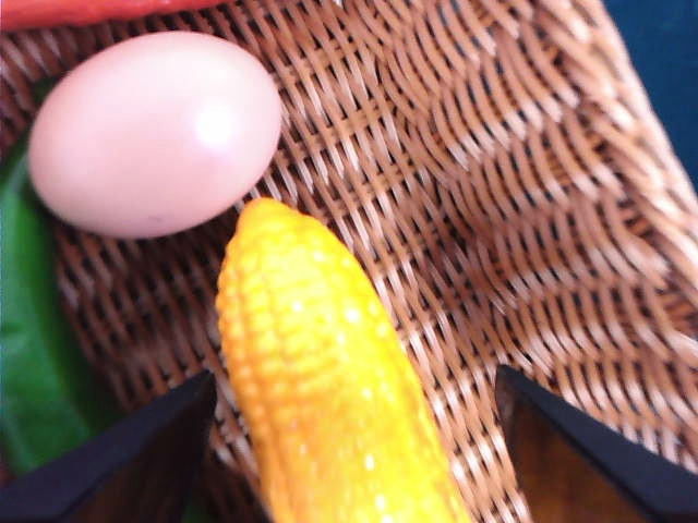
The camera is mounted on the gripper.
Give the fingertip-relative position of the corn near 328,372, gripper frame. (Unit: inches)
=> left 0.3 inches, up 0.4 inches, back 0.5 inches
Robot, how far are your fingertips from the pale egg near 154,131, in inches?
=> 3.0 inches
